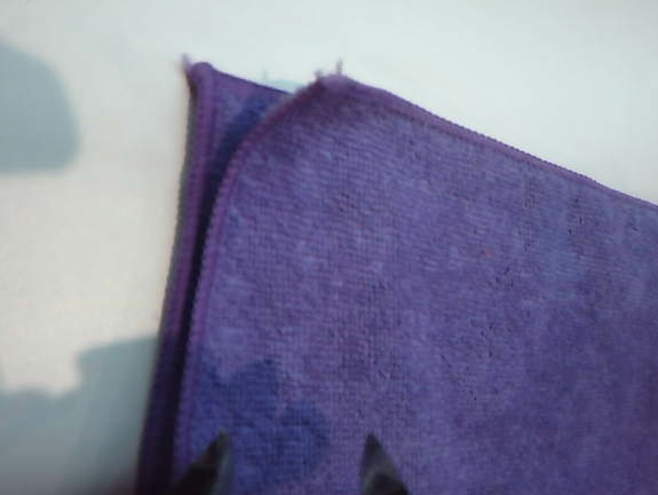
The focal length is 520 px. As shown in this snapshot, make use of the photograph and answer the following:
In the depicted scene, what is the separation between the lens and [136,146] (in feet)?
0.416

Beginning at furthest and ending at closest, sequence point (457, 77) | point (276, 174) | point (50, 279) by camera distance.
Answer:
point (457, 77)
point (276, 174)
point (50, 279)

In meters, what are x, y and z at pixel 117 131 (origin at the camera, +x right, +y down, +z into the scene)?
(-0.050, -0.027, 0.124)

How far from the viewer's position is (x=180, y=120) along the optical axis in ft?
0.432

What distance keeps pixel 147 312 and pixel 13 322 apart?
0.027 m

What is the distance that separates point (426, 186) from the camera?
0.165 meters

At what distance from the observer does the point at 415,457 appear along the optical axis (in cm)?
16.1

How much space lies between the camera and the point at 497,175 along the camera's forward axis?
180mm

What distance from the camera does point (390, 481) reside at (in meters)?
0.083

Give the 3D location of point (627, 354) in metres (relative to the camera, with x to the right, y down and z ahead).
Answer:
(0.131, 0.047, 0.224)

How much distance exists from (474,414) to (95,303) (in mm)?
124

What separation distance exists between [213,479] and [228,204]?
0.218 ft

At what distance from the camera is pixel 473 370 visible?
0.176m

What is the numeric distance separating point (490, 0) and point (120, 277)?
0.519ft

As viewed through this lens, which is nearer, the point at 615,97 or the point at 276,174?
the point at 276,174

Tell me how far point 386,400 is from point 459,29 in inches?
5.04

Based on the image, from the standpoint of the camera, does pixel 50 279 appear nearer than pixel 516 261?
Yes

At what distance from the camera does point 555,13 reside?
0.208 metres

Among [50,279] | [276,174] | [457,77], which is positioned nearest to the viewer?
[50,279]

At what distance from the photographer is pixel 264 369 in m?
0.138

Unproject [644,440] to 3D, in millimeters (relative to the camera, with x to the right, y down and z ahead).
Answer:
(143, 87, 232)

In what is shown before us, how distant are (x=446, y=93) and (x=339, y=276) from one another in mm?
78

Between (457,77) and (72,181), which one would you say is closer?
(72,181)
